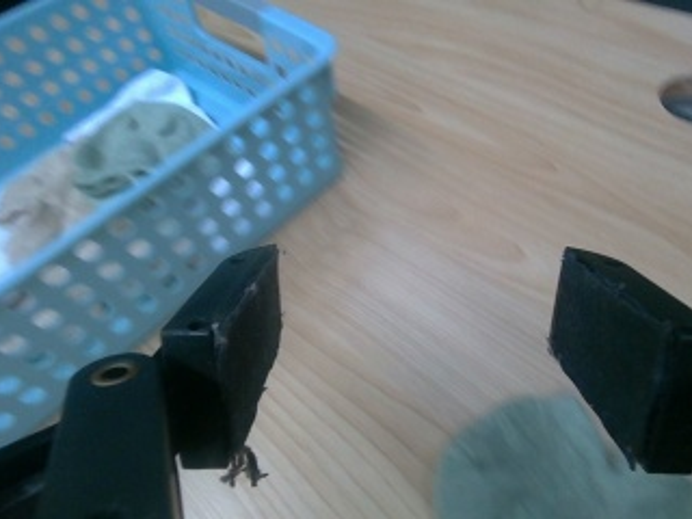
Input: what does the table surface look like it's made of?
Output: It looks like wood or a wood-grain laminate.
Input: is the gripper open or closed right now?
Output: It's open, with a wide gap between the jaws.
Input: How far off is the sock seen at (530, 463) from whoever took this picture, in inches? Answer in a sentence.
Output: The sock seen at (530, 463) appears at a camera distance of 6.9 inches.
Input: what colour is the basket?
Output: The basket is light blue.
